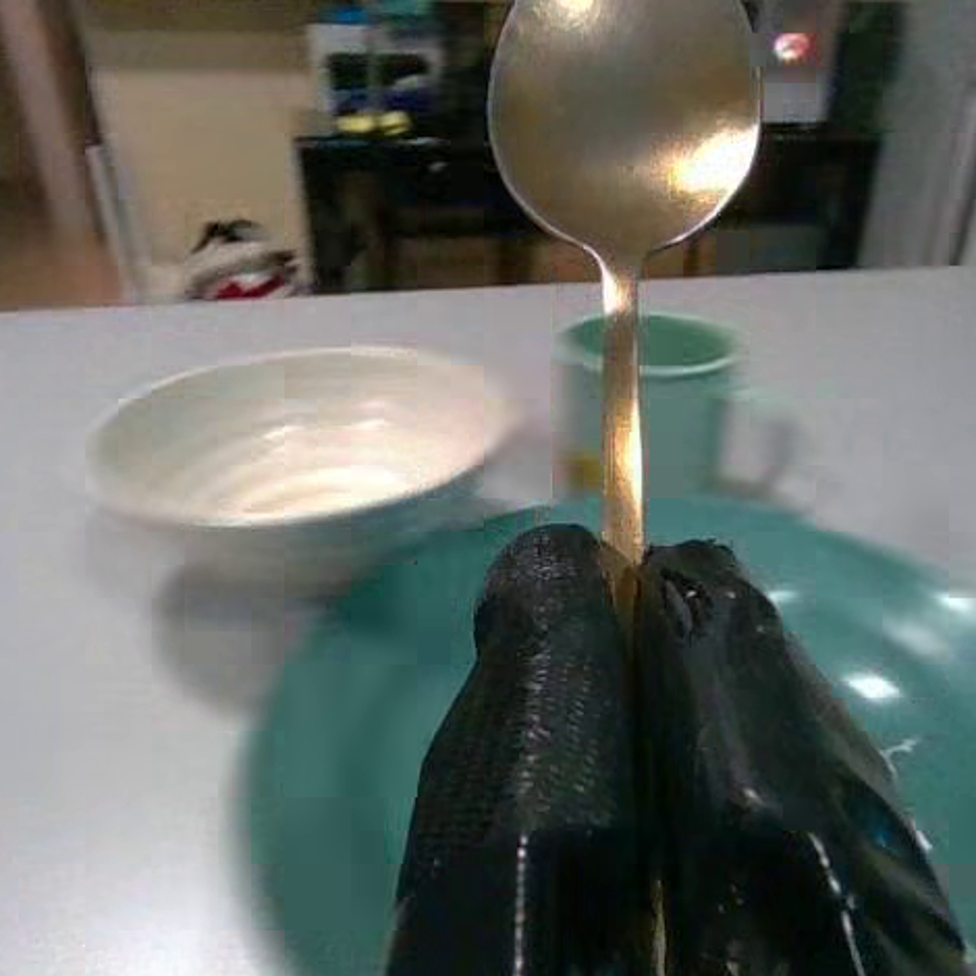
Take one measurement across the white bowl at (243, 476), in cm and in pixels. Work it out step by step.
Actual span ≈ 13.0 cm
Edges: (95, 493), (499, 448)
Span in the image = √((499 − 95)² + (493 − 448)²) = 406 px
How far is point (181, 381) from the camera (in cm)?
33.9
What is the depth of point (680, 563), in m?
0.084
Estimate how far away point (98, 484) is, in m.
0.268
